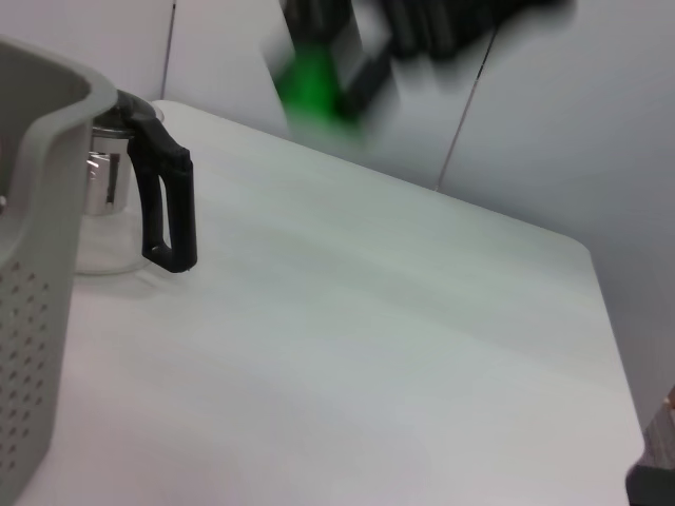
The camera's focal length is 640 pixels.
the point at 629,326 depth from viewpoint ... 36.3 in
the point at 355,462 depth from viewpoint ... 15.2 in
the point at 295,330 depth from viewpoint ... 19.2 in
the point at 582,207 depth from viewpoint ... 33.6 in
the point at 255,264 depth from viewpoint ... 22.0 in
